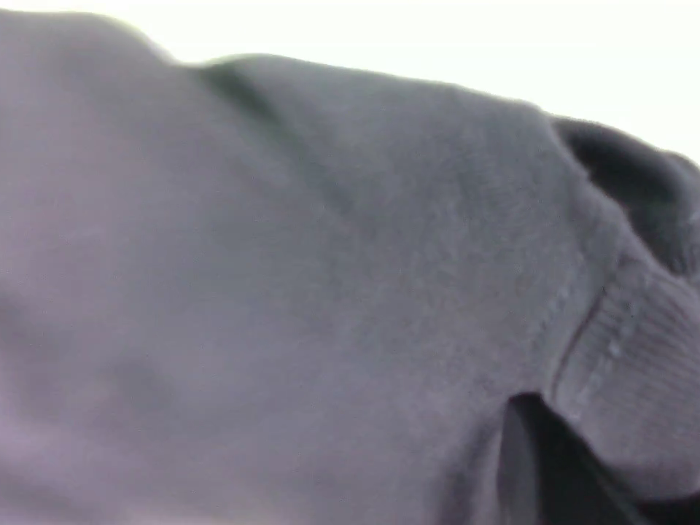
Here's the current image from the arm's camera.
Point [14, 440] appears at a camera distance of 22.8 cm.
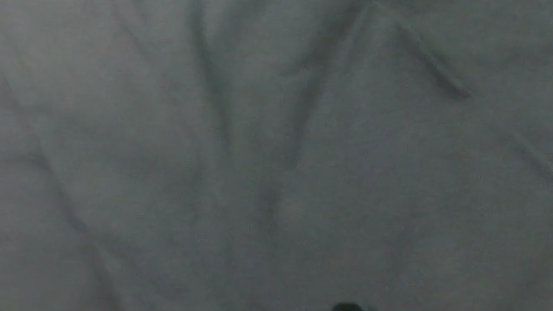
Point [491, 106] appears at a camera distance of 31.4 cm.
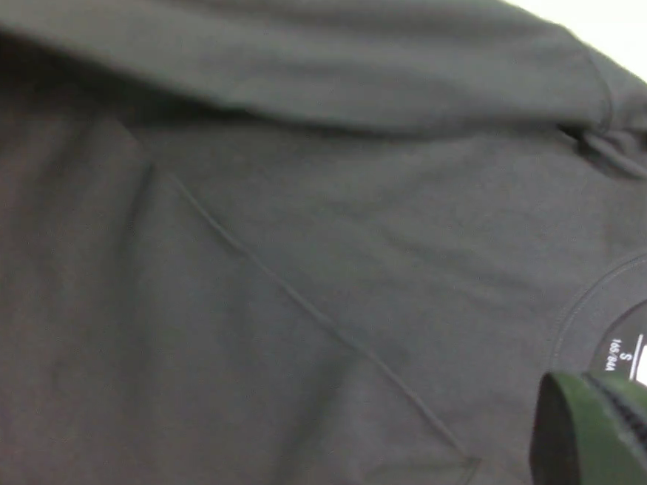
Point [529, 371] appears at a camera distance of 34.8 cm.
